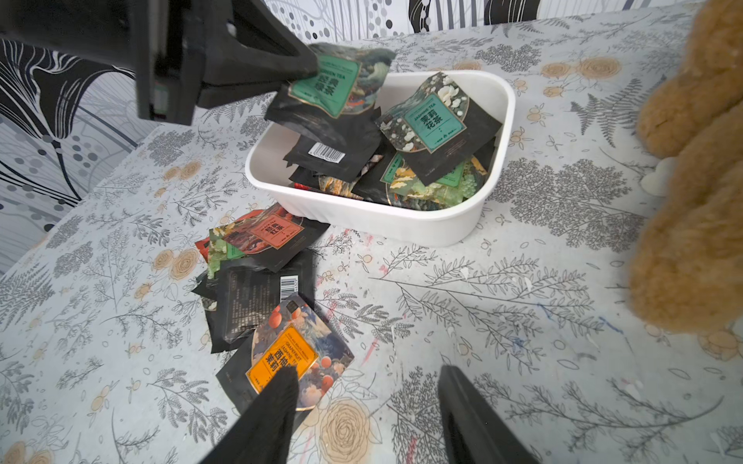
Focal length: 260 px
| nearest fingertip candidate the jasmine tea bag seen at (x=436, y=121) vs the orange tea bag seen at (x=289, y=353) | the orange tea bag |
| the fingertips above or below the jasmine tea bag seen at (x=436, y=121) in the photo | below |
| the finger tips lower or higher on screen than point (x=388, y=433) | higher |
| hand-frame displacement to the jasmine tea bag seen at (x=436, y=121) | 6.0 cm to the right, 6.6 cm up, 19.3 cm forward |
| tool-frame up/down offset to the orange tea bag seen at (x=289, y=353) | 9.3 cm down |
